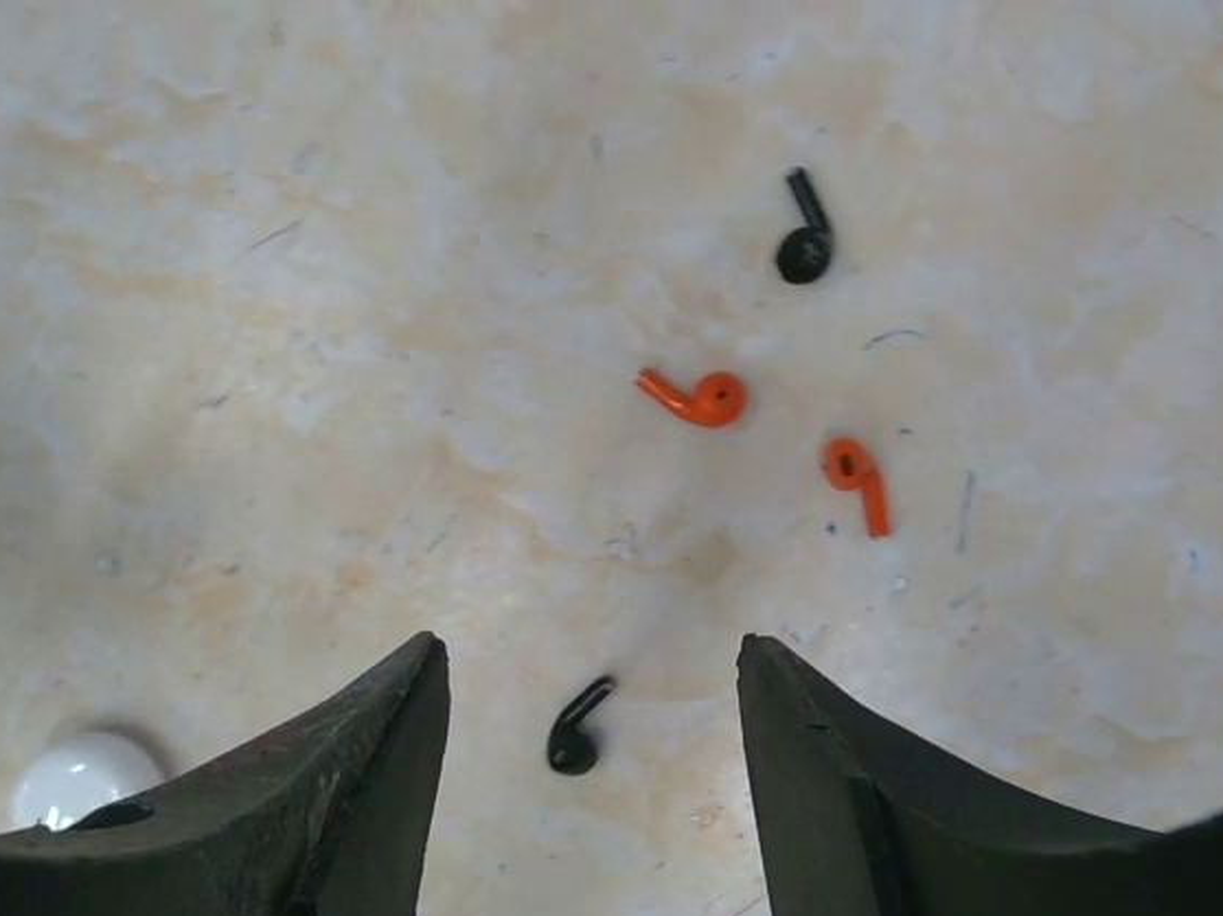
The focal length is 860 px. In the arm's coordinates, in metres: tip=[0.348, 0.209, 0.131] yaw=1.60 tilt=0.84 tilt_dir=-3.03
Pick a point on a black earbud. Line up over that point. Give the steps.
Black earbud: at (568, 743)
Where the gripper would land: (639, 585)
Offset right in the image ≈ -0.021 m
Offset up in the image ≈ -0.048 m
Image right, in the arm's axes = (cos(yaw), sin(yaw)) = (cos(1.60), sin(1.60)) = (-0.029, 1.000)
Image up, in the arm's axes = (-sin(yaw), cos(yaw)) = (-1.000, -0.029)
Move = offset right * image right + offset up * image up = -0.021 * (-0.029, 1.000) + (-0.048) * (-1.000, -0.029) = (0.049, -0.020) m
Target = tip + move = (0.348, 0.209) + (0.049, -0.020) = (0.397, 0.189) m
Length of the move = sqrt(0.049^2 + (-0.020)^2) = 0.053 m
Lined up before the move (within 0.02 m)? 0.053 >= 0.02, so no
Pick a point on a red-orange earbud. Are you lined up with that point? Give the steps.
Red-orange earbud: at (715, 404)
Where the gripper would land: (639, 585)
Offset right in the image ≈ 0.022 m
Offset up in the image ≈ 0.053 m
Image right, in the arm's axes = (cos(yaw), sin(yaw)) = (cos(1.60), sin(1.60)) = (-0.029, 1.000)
Image up, in the arm's axes = (-sin(yaw), cos(yaw)) = (-1.000, -0.029)
Move = offset right * image right + offset up * image up = 0.022 * (-0.029, 1.000) + 0.053 * (-1.000, -0.029) = (-0.054, 0.020) m
Target = tip + move = (0.348, 0.209) + (-0.054, 0.020) = (0.294, 0.229) m
Length of the move = sqrt((-0.054)^2 + 0.020^2) = 0.058 m
Lined up (within 0.02 m)? 0.058 >= 0.02, so no
